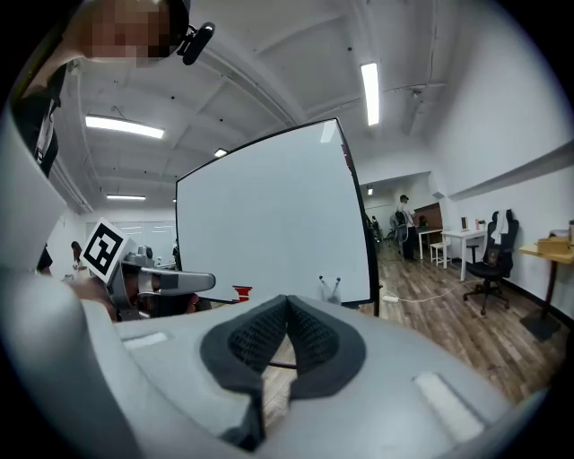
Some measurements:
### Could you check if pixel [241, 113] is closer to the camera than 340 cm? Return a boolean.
True

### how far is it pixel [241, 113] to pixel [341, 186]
299.9 cm

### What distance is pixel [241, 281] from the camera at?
69.1 cm

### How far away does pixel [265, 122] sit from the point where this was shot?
261.6 cm

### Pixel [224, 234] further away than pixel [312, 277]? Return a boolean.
True

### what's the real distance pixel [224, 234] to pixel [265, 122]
309.8 cm

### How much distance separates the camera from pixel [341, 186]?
56.4 cm

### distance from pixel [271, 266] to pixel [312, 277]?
20.4 cm

